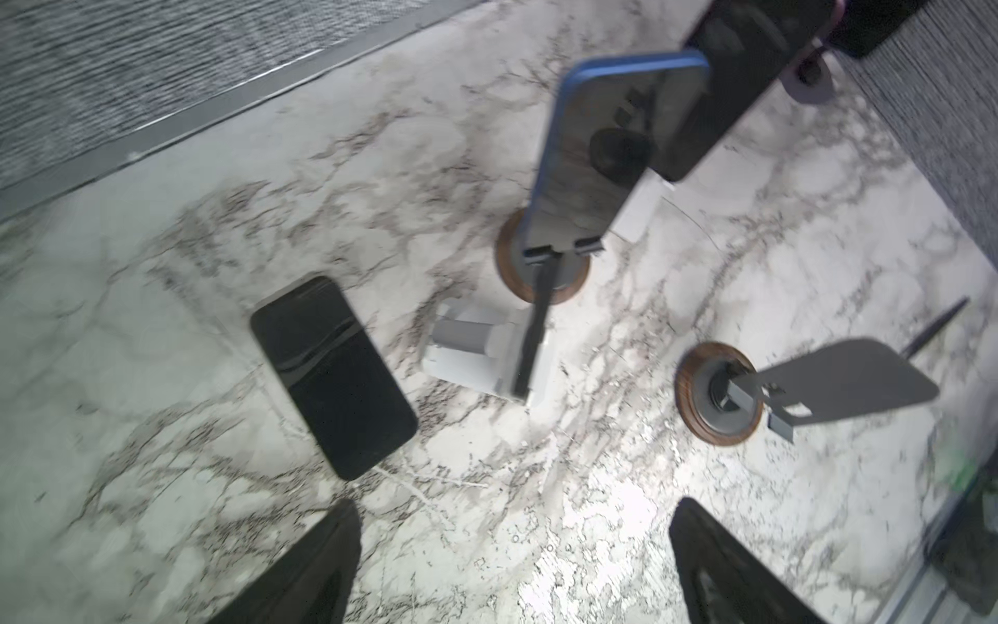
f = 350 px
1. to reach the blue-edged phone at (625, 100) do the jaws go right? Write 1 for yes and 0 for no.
1
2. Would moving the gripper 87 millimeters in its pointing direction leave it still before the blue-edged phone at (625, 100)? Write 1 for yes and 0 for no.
1
